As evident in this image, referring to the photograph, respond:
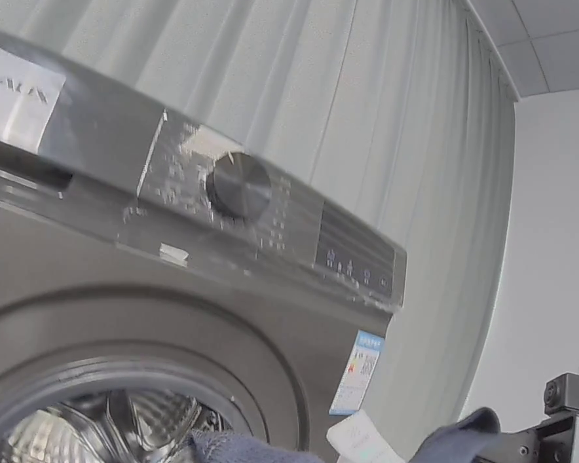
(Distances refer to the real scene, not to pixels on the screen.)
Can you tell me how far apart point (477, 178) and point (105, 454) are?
2.20 metres

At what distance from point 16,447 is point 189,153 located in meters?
0.56

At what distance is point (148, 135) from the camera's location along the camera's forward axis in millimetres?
250

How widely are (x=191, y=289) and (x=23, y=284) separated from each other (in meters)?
0.14

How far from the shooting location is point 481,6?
1995 millimetres

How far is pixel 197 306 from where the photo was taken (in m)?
0.29

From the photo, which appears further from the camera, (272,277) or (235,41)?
(235,41)

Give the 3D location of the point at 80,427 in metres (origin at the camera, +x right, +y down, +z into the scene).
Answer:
(-0.351, 0.340, 0.452)

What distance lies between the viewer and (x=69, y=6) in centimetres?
60.8

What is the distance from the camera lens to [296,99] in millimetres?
1042

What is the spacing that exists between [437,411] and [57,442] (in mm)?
2067

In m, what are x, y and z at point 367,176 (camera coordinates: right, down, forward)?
(0.282, -0.200, 1.244)

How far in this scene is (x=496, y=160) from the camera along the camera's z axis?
2.22 m

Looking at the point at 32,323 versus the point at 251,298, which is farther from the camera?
the point at 251,298

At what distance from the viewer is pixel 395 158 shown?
4.469ft

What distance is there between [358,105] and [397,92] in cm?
29.0

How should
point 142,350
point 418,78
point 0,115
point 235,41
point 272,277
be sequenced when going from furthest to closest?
point 418,78, point 235,41, point 272,277, point 142,350, point 0,115

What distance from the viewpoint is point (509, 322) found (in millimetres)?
2140

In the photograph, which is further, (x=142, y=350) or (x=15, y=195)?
(x=142, y=350)

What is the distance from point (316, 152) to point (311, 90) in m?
0.21

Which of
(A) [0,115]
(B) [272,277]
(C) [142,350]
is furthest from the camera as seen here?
(B) [272,277]

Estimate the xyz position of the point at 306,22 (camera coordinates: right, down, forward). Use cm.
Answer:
(8.3, -70.8, 107.9)

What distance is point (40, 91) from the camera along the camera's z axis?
195 millimetres
